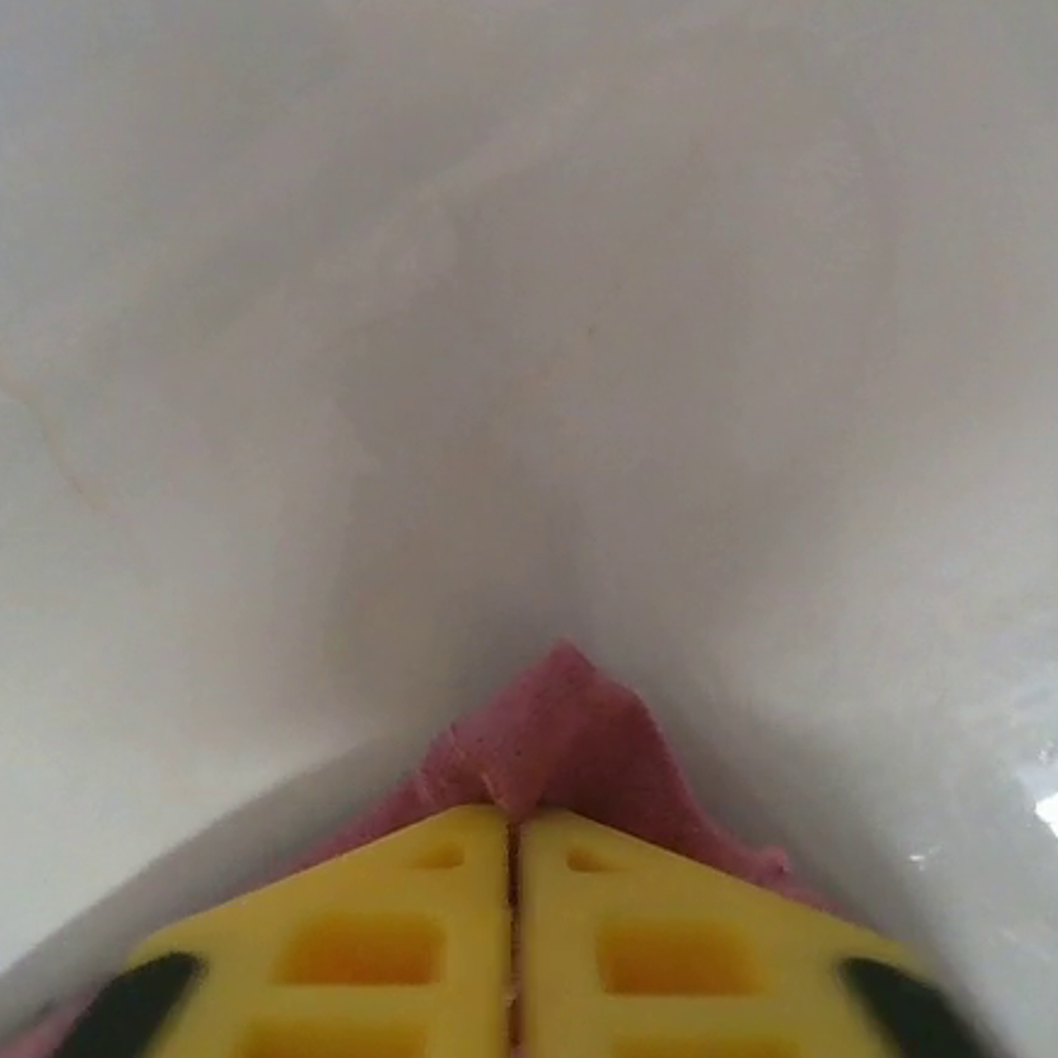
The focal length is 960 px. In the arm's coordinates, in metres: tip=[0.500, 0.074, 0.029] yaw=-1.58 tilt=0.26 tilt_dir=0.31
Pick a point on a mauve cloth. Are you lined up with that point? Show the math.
Mauve cloth: pixel (567, 738)
Going straight down, the gripper lands at: (525, 816)
Gap right in the image: about 0.005 m
Gap up in the image: about 0.013 m
Image right, in the arm's axes = (cos(yaw), sin(yaw)) = (cos(-1.58), sin(-1.58)) = (-0.009, -1.000)
Image up, in the arm's axes = (-sin(yaw), cos(yaw)) = (1.000, -0.009)
Move = gap right * image right + gap up * image up = 0.005 * (-0.009, -1.000) + 0.013 * (1.000, -0.009) = (0.013, -0.005) m
Goal = tip + move = (0.500, 0.074) + (0.013, -0.005) = (0.513, 0.069) m
Length of the move = sqrt(0.013^2 + (-0.005)^2) = 0.014 m
Lined up (within 0.02 m)? 0.014 < 0.02, so yes
